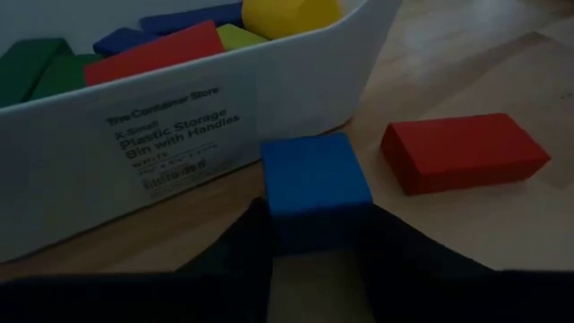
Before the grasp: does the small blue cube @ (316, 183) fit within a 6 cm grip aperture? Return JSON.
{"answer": true}
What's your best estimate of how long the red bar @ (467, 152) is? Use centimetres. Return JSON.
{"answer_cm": 6.1}
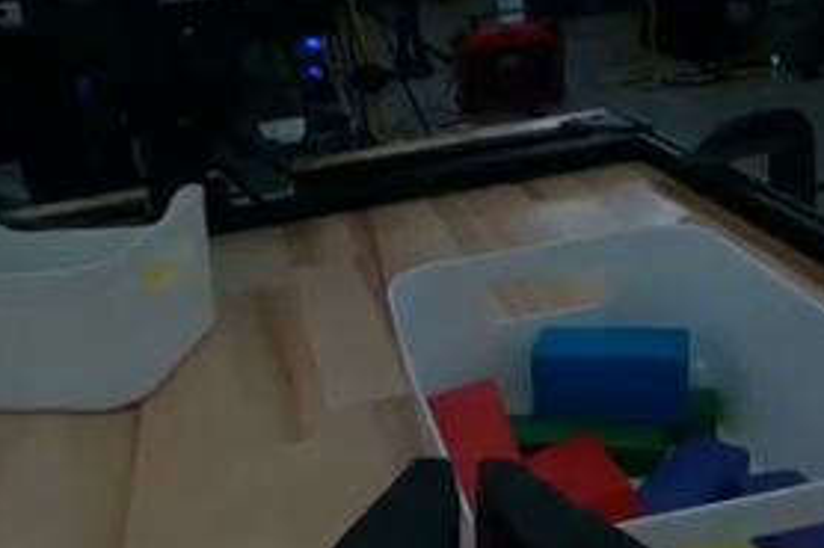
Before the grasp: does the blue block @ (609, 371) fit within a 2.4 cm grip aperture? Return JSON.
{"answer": false}
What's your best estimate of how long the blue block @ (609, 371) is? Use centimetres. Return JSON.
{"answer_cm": 6.1}
